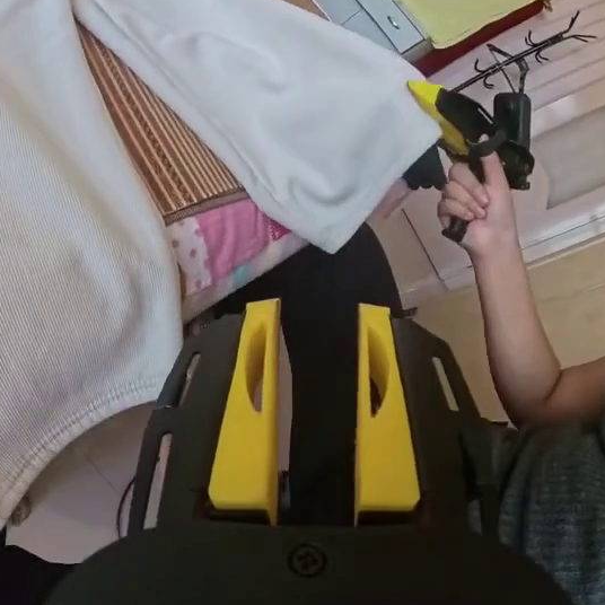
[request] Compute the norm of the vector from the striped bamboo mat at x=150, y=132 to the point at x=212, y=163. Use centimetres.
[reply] 7.0 cm.
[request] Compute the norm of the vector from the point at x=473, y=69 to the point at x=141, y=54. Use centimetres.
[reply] 238.3 cm.
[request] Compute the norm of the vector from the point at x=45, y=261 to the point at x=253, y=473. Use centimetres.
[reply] 18.5 cm.
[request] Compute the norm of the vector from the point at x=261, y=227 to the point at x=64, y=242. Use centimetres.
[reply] 20.3 cm.
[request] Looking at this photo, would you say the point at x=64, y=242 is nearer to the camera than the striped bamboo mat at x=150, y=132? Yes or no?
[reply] Yes.
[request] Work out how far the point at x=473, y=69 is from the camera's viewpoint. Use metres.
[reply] 1.675 m.
